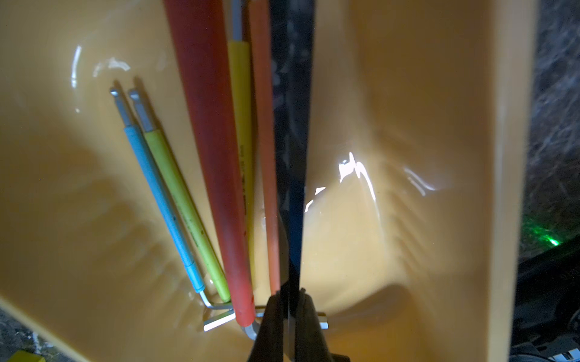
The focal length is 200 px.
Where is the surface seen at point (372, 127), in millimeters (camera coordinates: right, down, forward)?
(41, -26, 99)

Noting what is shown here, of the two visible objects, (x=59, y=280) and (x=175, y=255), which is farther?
(x=175, y=255)

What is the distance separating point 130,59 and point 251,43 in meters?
0.058

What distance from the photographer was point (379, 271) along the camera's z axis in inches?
5.49

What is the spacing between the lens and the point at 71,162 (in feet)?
0.315

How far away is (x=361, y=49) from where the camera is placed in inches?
3.34

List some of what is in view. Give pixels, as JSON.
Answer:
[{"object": "dark shaft", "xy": [291, 157]}]

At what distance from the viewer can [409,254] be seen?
0.122 meters

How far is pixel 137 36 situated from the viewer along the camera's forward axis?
0.287 ft

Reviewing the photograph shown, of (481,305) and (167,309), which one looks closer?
(481,305)

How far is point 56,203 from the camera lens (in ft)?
0.291

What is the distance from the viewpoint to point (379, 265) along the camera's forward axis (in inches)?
5.39

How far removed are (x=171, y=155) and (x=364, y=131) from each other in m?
0.102

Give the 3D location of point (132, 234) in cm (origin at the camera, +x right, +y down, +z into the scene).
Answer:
(-8.9, 2.6, 11.6)

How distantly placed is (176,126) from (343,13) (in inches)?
3.53

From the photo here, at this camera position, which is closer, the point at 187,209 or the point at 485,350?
the point at 485,350

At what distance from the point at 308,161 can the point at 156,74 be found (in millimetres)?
82

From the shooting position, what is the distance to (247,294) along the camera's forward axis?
111mm
